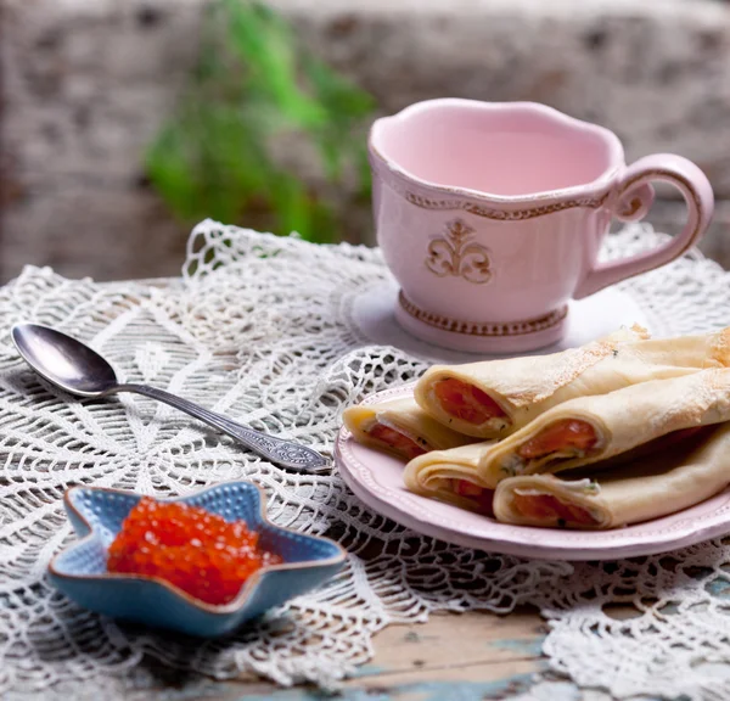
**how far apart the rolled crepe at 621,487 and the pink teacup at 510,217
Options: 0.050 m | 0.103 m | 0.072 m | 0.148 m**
0.148 m

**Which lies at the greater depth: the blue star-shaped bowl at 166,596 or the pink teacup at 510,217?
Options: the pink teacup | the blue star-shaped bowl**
the pink teacup

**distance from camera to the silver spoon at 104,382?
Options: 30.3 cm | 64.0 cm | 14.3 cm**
64.0 cm

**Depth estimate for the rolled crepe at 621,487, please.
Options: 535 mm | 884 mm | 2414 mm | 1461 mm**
535 mm

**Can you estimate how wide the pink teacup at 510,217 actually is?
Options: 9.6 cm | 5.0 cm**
9.6 cm

